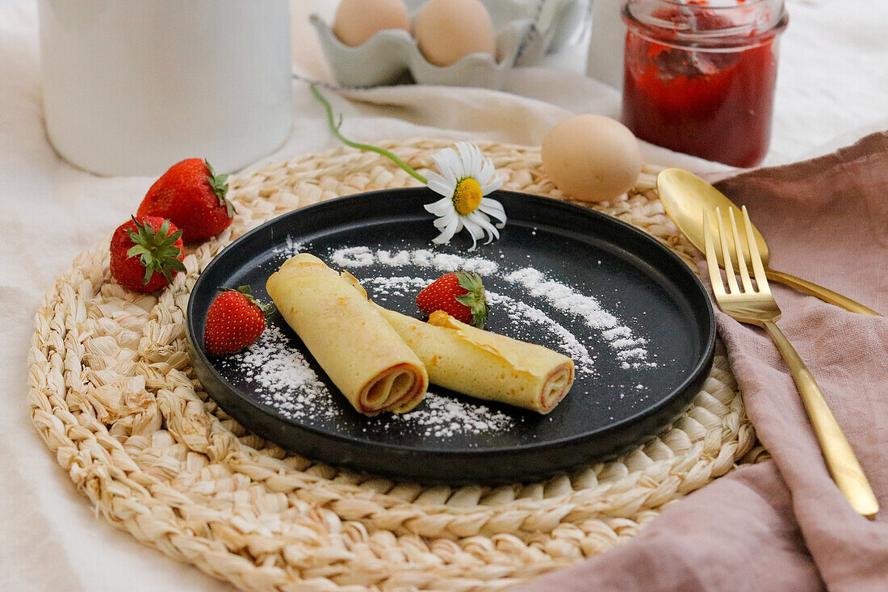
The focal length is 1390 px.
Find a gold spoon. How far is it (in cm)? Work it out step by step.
Position in the image: (709, 197)
Edge pixels: (657, 179), (879, 315)
Apparent size = sqrt((879 - 657)^2 + (315 - 179)^2) = 260 px
Actual size ≈ 12.5 cm
Distance = focal length * actual size / apparent size = 1390 * 12.5 / 260 = 66.8 cm
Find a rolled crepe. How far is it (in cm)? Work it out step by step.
Position in the image: (486, 361)
Edge pixels: (379, 309), (569, 389)
Apparent size = sqrt((569 - 379)^2 + (389 - 309)^2) = 206 px
Actual size ≈ 8.1 cm
Distance = focal length * actual size / apparent size = 1390 * 8.1 / 206 = 54.7 cm
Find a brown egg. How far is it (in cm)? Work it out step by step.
Position in the image: (592, 157)
Edge pixels: (542, 148), (640, 167)
Apparent size = sqrt((640 - 542)^2 + (167 - 148)^2) = 100 px
Actual size ≈ 4.9 cm
Distance = focal length * actual size / apparent size = 1390 * 4.9 / 100 = 68.1 cm
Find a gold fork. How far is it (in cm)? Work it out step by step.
Position in the image: (802, 376)
Edge pixels: (706, 211), (873, 514)
Apparent size = sqrt((873 - 706)^2 + (514 - 211)^2) = 346 px
Actual size ≈ 13.9 cm
Distance = focal length * actual size / apparent size = 1390 * 13.9 / 346 = 55.8 cm
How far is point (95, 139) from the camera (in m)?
0.723
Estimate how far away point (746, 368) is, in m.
0.557
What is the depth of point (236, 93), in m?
0.724
